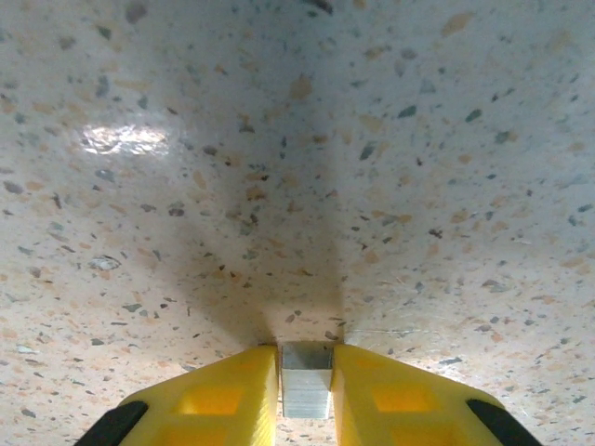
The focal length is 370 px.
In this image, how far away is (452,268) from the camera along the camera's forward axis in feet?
0.240

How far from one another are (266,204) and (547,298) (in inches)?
2.57

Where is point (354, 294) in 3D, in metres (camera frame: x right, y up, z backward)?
(0.012, -0.014, -0.077)

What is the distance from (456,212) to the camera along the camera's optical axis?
0.212 ft

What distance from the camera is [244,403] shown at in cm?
6.2

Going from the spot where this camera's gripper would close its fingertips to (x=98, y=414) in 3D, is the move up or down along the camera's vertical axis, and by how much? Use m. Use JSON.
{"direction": "down", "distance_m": 0.023}

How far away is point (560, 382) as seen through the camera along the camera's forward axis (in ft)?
0.332

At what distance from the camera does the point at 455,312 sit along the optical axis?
0.082 m

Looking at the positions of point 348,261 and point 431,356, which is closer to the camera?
point 348,261

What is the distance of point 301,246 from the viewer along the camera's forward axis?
0.227 ft

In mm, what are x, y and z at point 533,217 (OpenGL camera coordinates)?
(42, 2, -65)

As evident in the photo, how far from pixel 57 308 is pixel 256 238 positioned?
0.050m

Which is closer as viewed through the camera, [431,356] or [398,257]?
[398,257]

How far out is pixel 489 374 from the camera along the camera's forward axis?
9.8cm

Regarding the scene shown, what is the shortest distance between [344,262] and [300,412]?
0.171 feet

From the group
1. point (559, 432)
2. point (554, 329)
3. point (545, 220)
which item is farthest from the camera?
point (559, 432)

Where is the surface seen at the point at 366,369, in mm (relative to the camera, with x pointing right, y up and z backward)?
(14, -29, -75)

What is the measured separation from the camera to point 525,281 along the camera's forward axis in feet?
0.247

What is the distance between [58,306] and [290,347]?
0.053m

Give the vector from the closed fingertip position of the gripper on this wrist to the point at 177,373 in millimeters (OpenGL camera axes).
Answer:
(-34, -4, -3)

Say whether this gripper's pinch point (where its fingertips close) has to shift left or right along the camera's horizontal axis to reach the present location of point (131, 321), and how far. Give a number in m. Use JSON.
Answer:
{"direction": "left", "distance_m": 0.040}

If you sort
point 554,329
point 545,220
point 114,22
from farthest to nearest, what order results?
point 554,329 > point 545,220 > point 114,22

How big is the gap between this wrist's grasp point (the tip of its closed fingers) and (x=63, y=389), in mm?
69

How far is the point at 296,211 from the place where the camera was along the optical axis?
64 mm

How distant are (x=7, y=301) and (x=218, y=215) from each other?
0.177ft

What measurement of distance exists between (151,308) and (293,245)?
1.43 inches
